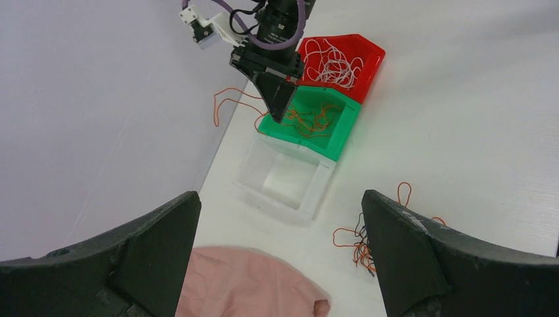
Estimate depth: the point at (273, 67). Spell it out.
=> thirty-eight centimetres
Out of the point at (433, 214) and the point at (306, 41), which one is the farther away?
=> the point at (306, 41)
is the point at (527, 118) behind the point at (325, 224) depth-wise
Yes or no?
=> no
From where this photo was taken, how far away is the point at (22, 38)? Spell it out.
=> fifty centimetres
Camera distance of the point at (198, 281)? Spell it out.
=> sixty-three centimetres
